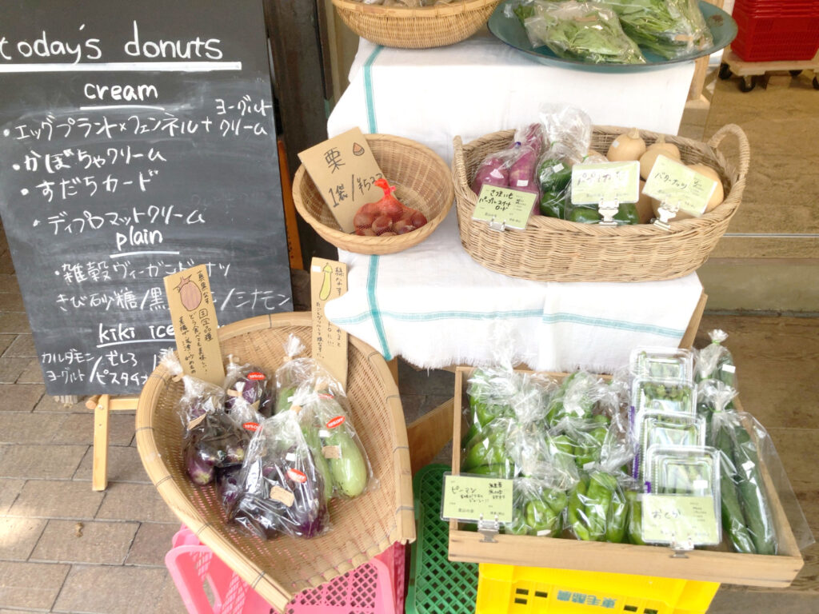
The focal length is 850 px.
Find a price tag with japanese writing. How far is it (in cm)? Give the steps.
Location: (321, 325)
Edge pixels: (325, 260), (333, 376)
Apparent span = √((333 − 325)² + (376 − 260)²) = 116 px
Physical span ≈ 19.2 cm
Depth = focal length × physical span / apparent span = 850 × 19.2 / 116 = 140.7 cm
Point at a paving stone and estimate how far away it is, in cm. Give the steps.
Location: (85, 542)
Edge pixels: (37, 545), (133, 539)
Apparent span = √((133 − 37)² + (545 − 539)²) = 96 px
Physical span ≈ 18.6 cm
Depth = focal length × physical span / apparent span = 850 × 18.6 / 96 = 164.7 cm
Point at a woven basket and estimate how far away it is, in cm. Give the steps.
Location: (600, 241)
Edge pixels: (462, 234), (735, 212)
Apparent span = √((735 − 462)² + (234 − 212)²) = 274 px
Physical span ≈ 40.9 cm
Depth = focal length × physical span / apparent span = 850 × 40.9 / 274 = 126.9 cm
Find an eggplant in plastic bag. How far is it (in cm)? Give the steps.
Location: (281, 484)
Edge pixels: (275, 416), (285, 533)
Apparent span = √((285 − 275)² + (533 − 416)²) = 117 px
Physical span ≈ 17.3 cm
Depth = focal length × physical span / apparent span = 850 × 17.3 / 117 = 125.7 cm
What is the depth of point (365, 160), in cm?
150.1
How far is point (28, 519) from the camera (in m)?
1.696
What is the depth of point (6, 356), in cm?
209.7
